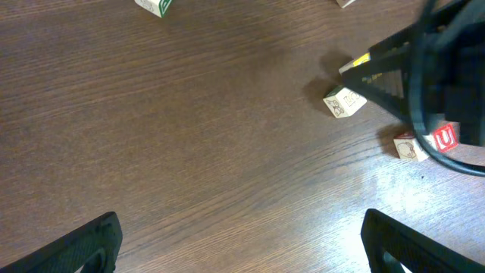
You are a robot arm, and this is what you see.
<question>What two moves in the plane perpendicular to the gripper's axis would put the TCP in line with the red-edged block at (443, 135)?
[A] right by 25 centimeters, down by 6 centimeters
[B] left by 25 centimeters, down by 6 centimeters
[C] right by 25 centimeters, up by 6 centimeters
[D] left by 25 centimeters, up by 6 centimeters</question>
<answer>A</answer>
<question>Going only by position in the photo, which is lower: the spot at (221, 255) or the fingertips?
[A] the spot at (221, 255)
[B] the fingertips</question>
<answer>A</answer>
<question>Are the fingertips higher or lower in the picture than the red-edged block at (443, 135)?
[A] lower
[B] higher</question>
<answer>A</answer>
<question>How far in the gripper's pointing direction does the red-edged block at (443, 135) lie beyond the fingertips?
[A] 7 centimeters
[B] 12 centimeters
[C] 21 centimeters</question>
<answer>C</answer>
